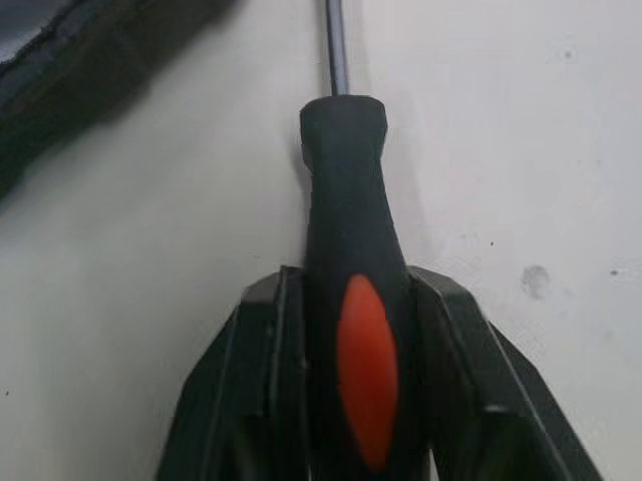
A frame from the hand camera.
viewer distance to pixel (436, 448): 0.070 metres
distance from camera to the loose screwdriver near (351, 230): 0.086 metres
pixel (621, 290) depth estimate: 0.102 metres
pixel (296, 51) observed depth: 0.122 metres
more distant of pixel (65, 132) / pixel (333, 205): pixel (65, 132)
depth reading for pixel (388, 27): 0.125 metres
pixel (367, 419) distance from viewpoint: 0.071 metres
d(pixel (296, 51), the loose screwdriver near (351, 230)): 0.069 metres
